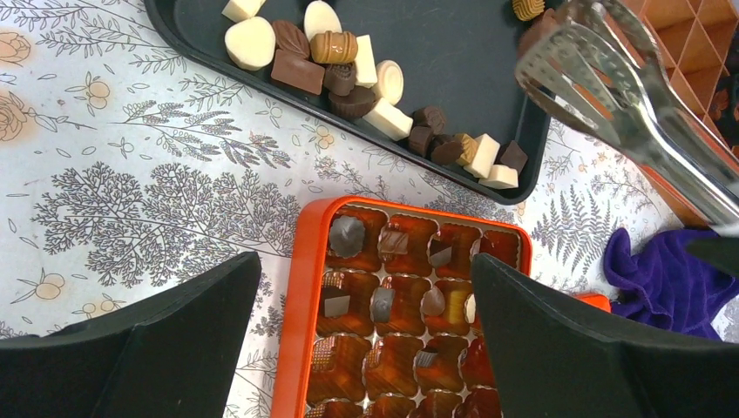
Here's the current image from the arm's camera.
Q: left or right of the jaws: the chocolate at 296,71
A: Left
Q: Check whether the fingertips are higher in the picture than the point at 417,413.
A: Yes
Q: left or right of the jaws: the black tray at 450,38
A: Right
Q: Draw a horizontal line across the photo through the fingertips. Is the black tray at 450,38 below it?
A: No
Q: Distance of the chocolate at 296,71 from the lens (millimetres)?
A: 259 millimetres
